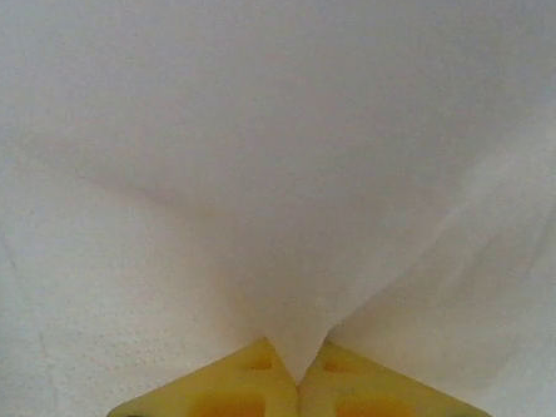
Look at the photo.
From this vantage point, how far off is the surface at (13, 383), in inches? 3.7
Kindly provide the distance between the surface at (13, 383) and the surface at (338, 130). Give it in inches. 3.0
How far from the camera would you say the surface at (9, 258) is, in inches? 3.5
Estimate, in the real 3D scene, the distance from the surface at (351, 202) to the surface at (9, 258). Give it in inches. 2.4
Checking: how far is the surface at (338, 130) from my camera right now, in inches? 3.2
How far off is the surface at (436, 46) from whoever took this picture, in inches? 3.0
